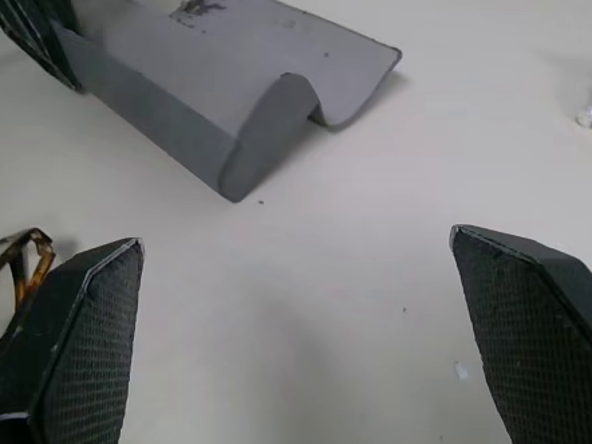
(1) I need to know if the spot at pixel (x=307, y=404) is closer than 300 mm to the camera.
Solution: yes
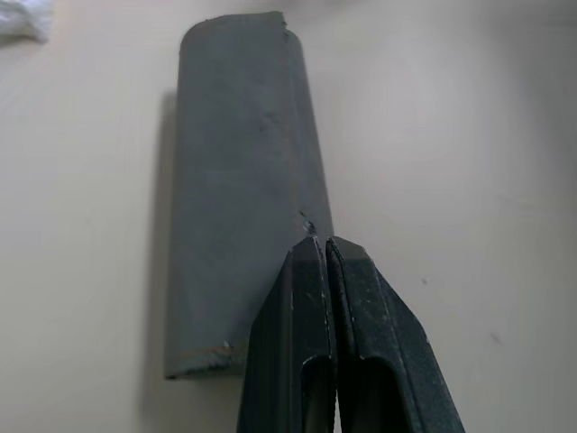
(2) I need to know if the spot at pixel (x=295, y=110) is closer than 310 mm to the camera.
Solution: yes
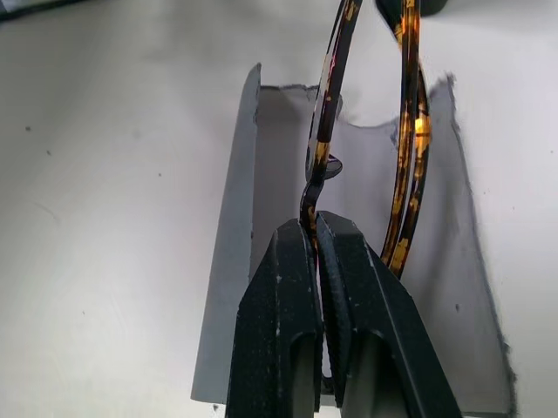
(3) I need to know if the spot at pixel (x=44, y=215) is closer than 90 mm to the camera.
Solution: no
